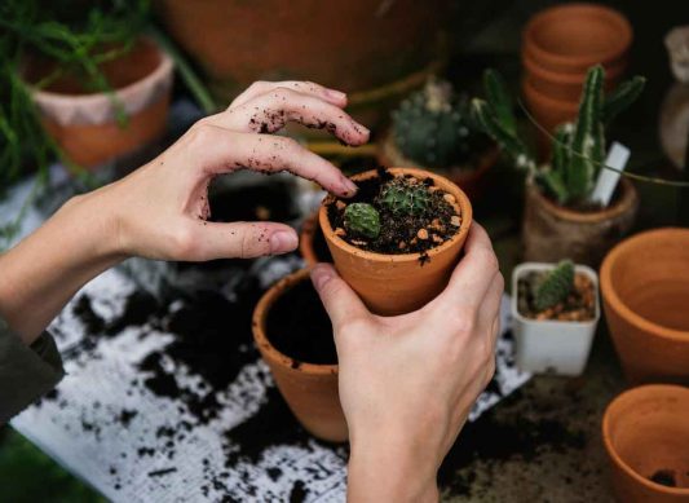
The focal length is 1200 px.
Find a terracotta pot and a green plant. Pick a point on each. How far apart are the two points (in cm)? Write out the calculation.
Terracotta pot: at (303, 376), depth ≈ 71.8 cm
Green plant: at (566, 139), depth ≈ 82.7 cm
Offset in the image plane ≈ 23.4 cm
Depth offset = 82.7 − 71.8 = 10.9 cm
Distance = √(offset in the image plane² + depth offset²) = √(23.4² + 10.9²) = 25.8 cm
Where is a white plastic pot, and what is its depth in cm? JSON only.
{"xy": [552, 334], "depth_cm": 79.0}
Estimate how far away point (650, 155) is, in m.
0.970
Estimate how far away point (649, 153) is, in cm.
97.3
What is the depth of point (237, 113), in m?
0.664
